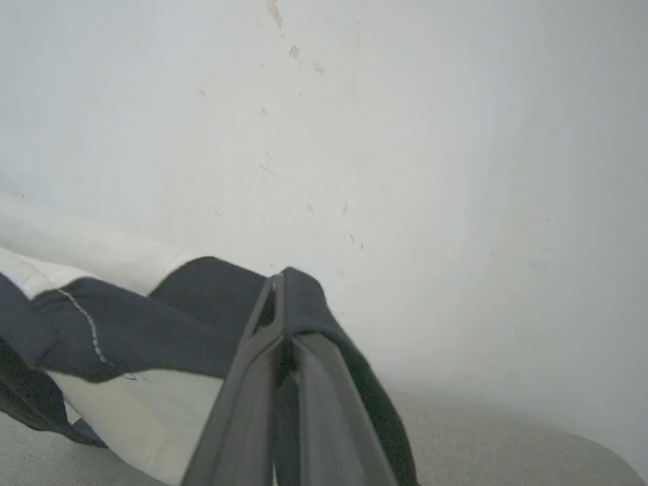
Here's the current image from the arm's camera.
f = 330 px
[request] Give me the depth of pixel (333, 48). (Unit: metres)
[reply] Approximately 0.464 metres
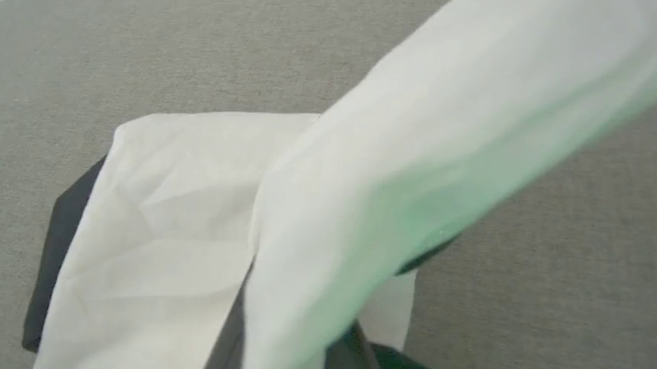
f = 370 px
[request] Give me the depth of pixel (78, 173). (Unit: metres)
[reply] Approximately 0.243 metres
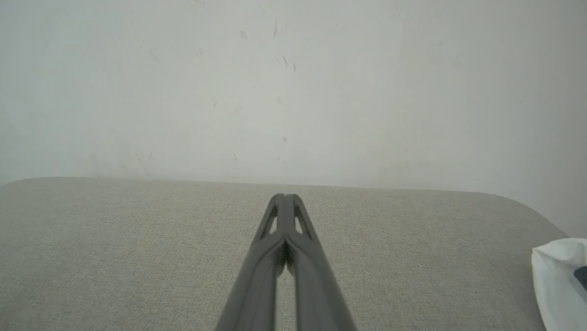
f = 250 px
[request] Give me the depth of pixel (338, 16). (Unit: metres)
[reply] Approximately 0.437 metres
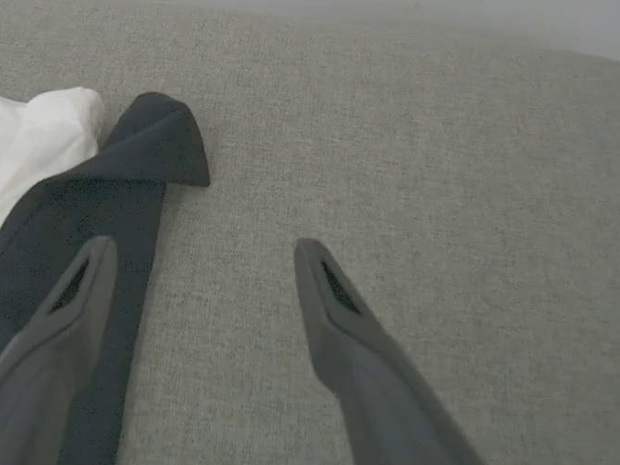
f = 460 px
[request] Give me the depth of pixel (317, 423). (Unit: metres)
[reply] Approximately 0.198 metres
